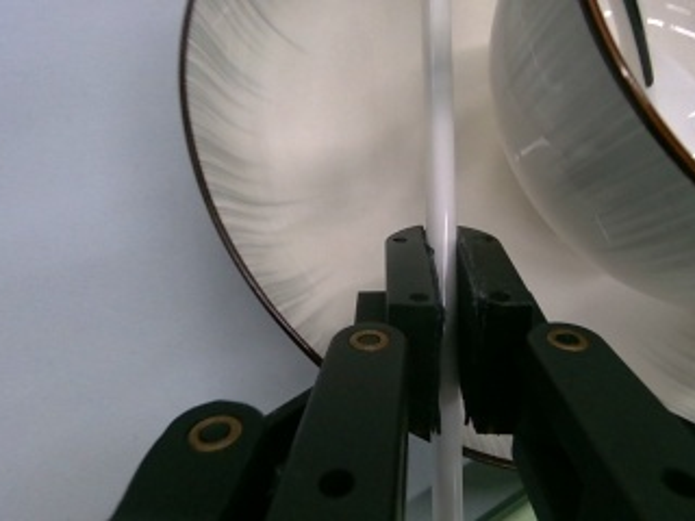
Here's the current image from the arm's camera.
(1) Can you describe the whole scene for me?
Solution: A black two-jawed gripper is seen from close up, with a thin pale rod running between its jaws. Beyond it is a white plate with a dark rim, and a rounded white bowl or cup with a brown rim stands at the upper right. The surface at the left is plain and pale bluish grey.
(2) Depth-wise, how much farther is point 116,68 than the saucer at 257,196 (centimetres)? Tell me briefly.
Solution: About 2.2 cm further away.
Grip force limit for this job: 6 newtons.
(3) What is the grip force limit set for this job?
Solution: The grip force limit is 6 newtons.
(4) What's the range from the camera to point 563,409 (centimetres)? Tell me briefly.
Solution: 5.8 cm from the camera.
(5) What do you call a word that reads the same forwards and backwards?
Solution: A palindrome
(6) Tell me how far into the scene point 342,144 sits, measured from the camera. I need it in centimetres. Tell me briefly.
Solution: That's 12.9 cm.
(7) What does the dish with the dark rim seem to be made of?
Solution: It seems to be made of glazed ceramic.
(8) Judging by depth only, is point 222,452 nearer to the viewer than point 94,231?
Solution: yes
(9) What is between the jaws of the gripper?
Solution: A thin, whitish rod is between the jaws.
